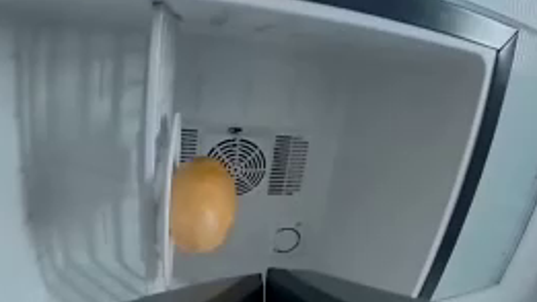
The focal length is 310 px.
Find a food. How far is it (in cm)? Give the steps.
Pixel: (204, 198)
Opposite edges: (202, 159), (202, 251)
Apparent span = 251 - 159 = 92 px
True span ~ 7.9 cm
Distance = focal length * true span / apparent span = 310 * 7.9 / 92 = 26.6 cm
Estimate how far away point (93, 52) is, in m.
0.320
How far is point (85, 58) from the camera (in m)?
0.319
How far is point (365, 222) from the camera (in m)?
0.334
